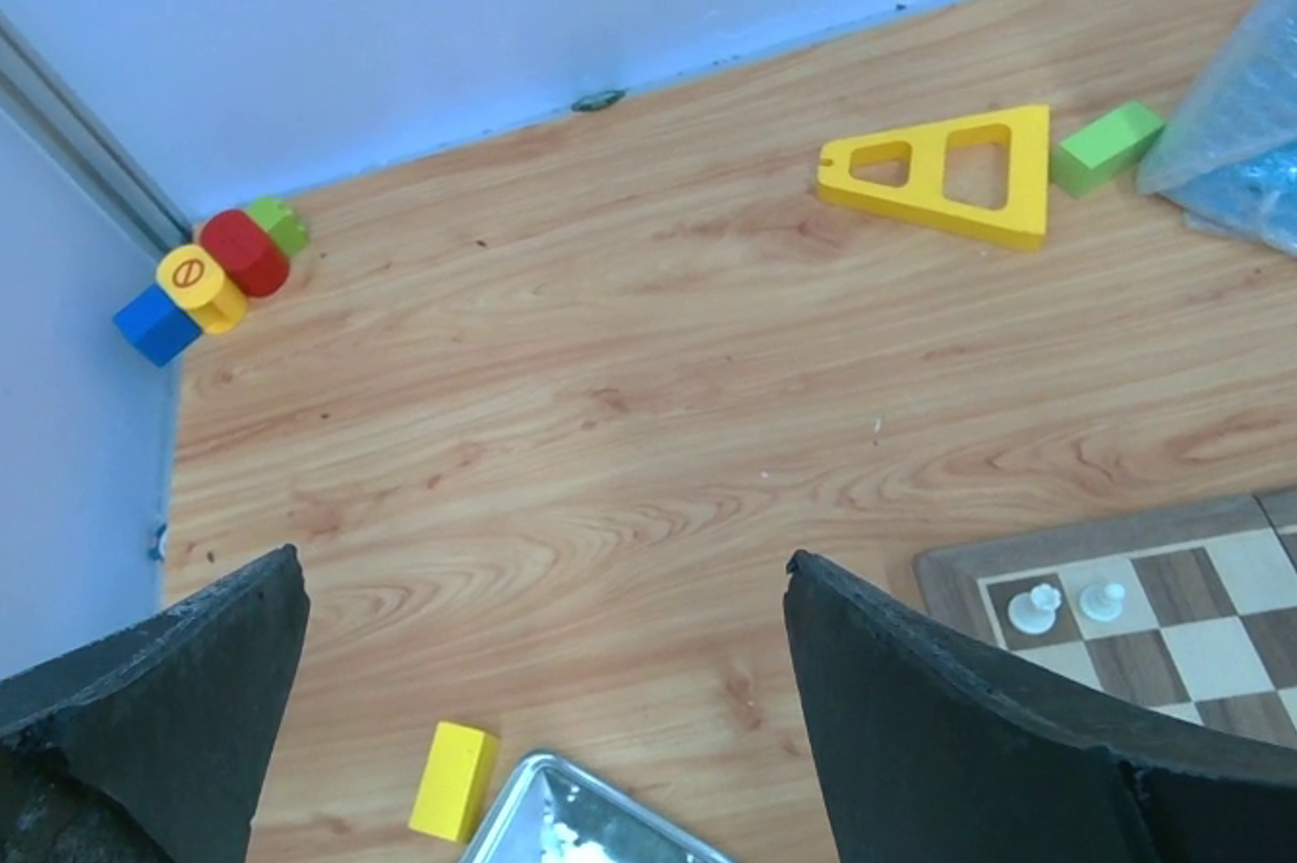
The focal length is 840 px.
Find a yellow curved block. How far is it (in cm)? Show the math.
Position in the image: (204, 291)
Edge pixels: (167, 254), (237, 324)
Apparent span = sqrt((237 - 167)^2 + (324 - 254)^2) = 99 px
Real span: about 6.8 cm
Depth = focal length * real span / apparent span = 840 * 6.8 / 99 = 57.7 cm
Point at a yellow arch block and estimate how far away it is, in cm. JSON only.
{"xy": [1013, 126], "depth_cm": 48.1}
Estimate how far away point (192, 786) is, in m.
0.102
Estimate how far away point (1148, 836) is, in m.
0.060
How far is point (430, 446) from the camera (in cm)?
50.1
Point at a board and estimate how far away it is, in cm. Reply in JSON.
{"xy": [1230, 647], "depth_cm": 33.6}
